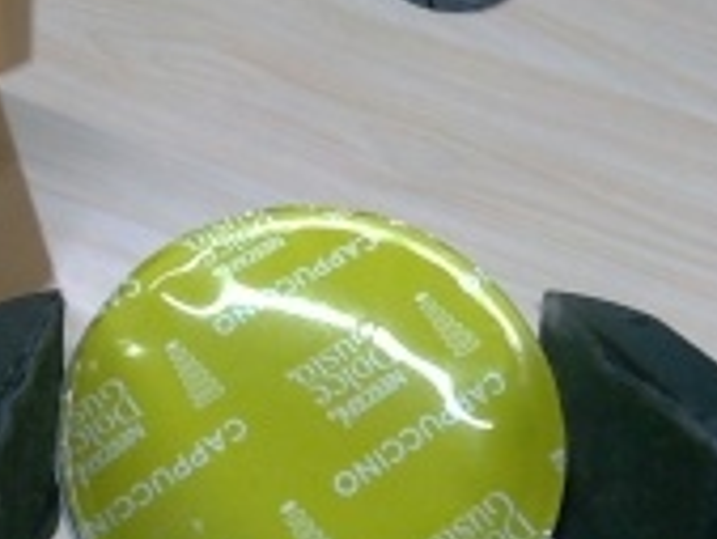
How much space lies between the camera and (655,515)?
0.251ft

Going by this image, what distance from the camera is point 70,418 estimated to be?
0.08 meters

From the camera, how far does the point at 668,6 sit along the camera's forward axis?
334mm

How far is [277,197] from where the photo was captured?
0.27 m

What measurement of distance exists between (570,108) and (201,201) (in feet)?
0.39

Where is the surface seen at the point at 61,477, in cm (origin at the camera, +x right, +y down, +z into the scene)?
(-2.8, 1.9, 8.3)

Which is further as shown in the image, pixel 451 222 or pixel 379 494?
pixel 451 222

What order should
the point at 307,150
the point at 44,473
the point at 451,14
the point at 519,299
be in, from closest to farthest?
the point at 44,473, the point at 519,299, the point at 307,150, the point at 451,14

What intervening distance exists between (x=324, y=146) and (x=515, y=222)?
0.199 ft

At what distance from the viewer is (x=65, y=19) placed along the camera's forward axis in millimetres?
309

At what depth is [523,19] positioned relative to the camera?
1.068 ft

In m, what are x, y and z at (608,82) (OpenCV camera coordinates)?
(0.078, -0.059, 0.309)

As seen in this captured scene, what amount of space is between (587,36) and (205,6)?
5.05 inches

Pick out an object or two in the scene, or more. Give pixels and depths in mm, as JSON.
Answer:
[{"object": "yellow-green coffee capsule", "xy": [316, 443], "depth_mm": 82}]

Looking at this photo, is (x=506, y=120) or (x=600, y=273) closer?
(x=600, y=273)

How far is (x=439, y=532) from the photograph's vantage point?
0.265 feet

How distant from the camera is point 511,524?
0.08 m

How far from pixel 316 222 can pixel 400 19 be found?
0.794 feet
